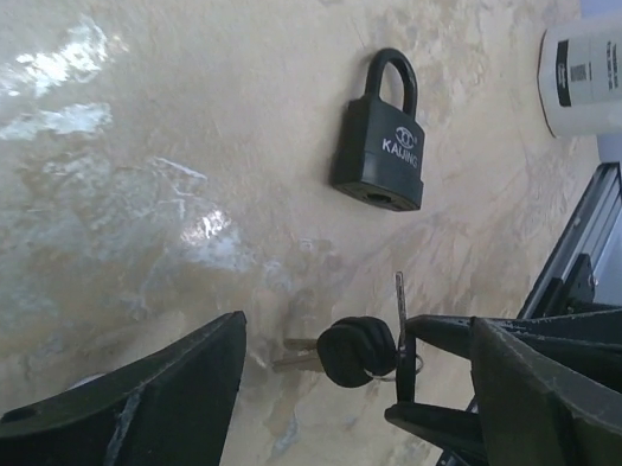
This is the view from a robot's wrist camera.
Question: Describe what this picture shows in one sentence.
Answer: A black padlock and some keys with black heads lie on a shiny, mottled beige surface, with dark gripper fingers reaching in at the bottom and a white container at the upper right.

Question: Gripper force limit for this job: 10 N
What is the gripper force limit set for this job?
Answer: The gripper force limit is 10 N.

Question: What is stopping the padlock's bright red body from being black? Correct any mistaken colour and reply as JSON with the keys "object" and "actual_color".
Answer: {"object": "padlock", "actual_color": "black"}

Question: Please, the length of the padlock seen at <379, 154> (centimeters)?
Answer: 8.9 cm

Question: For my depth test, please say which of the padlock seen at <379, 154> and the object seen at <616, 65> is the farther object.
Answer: The object seen at <616, 65>

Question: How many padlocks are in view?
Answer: Just one

